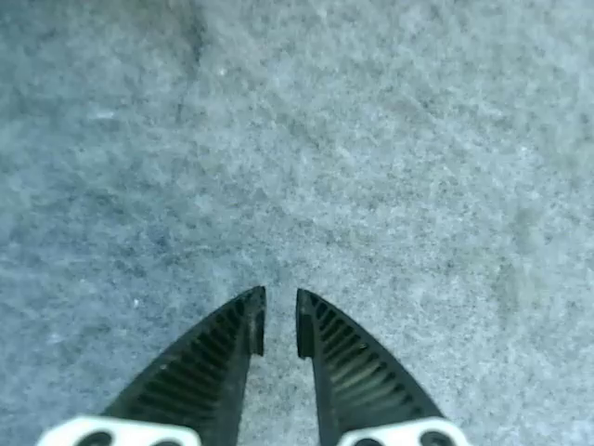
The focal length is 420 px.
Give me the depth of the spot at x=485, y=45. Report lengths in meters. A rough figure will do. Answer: 0.15 meters
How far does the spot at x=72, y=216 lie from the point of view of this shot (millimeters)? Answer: 119 millimeters
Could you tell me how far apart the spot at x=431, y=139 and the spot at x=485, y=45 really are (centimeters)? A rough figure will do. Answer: 4 centimeters
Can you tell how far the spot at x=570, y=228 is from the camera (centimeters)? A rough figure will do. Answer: 15 centimeters
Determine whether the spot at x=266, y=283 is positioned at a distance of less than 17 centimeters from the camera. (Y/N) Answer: Y
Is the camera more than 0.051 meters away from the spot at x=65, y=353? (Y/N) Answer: Y
